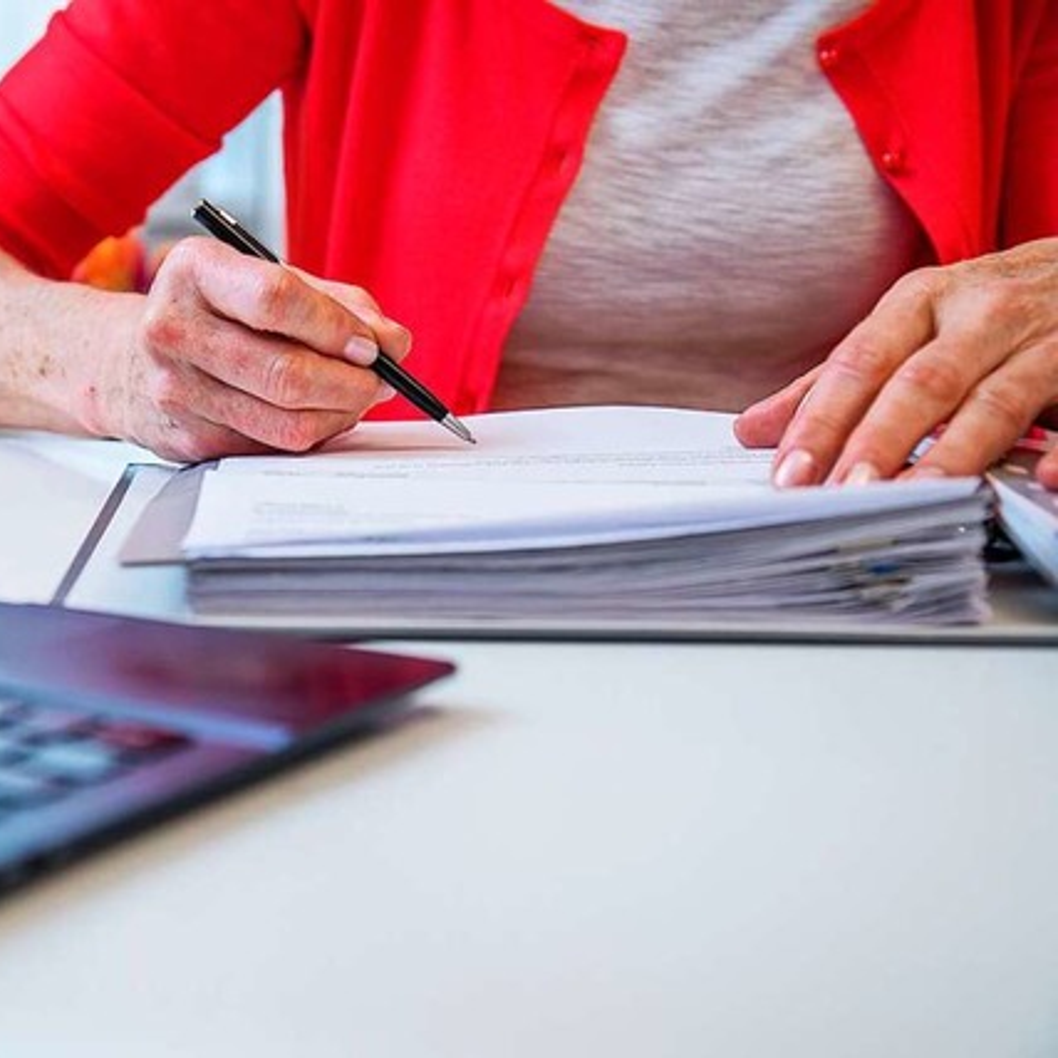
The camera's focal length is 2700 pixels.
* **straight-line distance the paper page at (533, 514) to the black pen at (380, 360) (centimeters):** 16.6
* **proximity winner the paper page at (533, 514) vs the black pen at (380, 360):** paper page
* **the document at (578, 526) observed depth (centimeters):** 71.2
